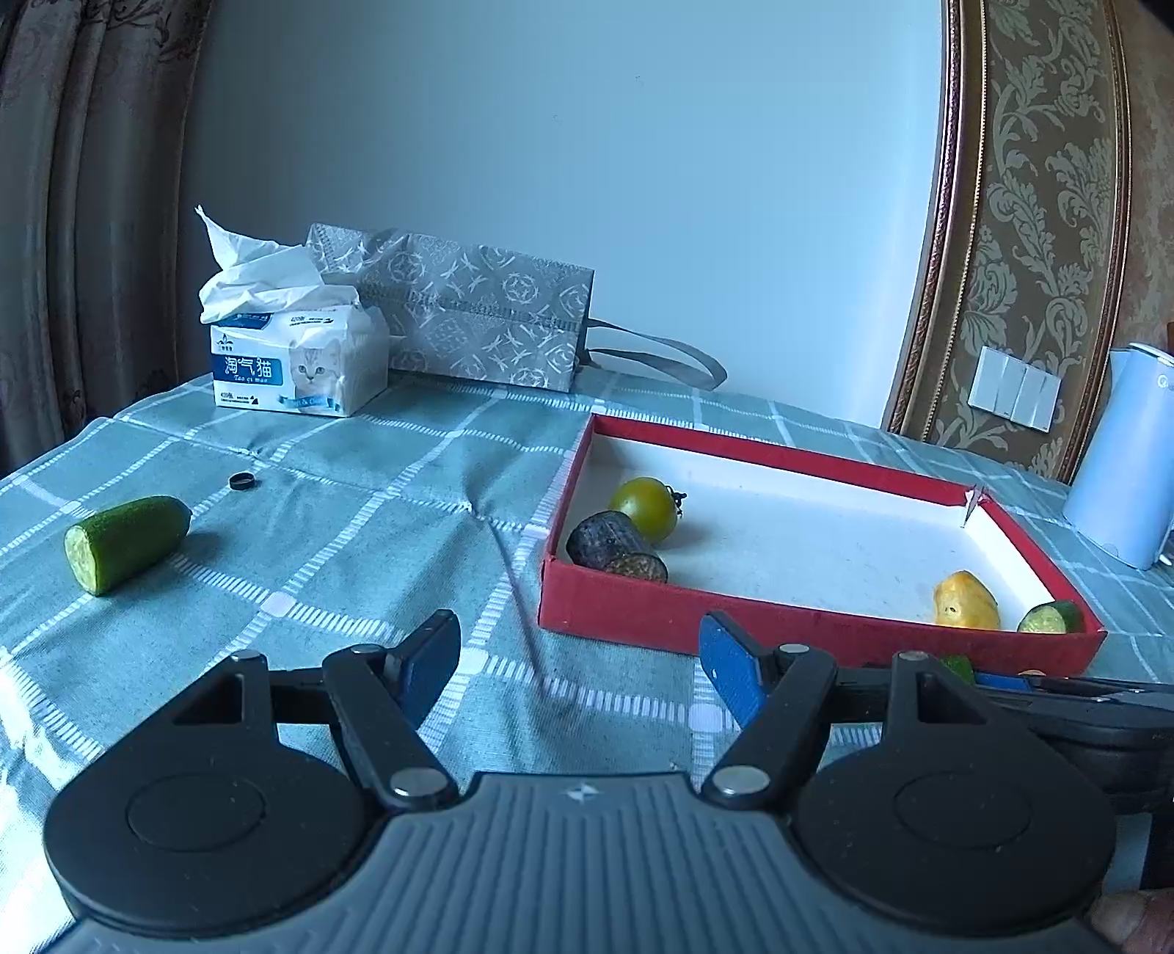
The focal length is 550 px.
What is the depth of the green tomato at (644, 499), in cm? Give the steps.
True size ≈ 3.4 cm
Opposite edges: (625, 483), (675, 525)
Apparent size = √((675 - 625)² + (525 - 483)²) = 65 px
Distance from the camera = focal length · true size / apparent size = 550 · 3.4 / 65 = 28.8 cm
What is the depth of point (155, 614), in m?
0.178
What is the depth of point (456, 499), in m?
0.300
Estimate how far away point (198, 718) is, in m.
0.070
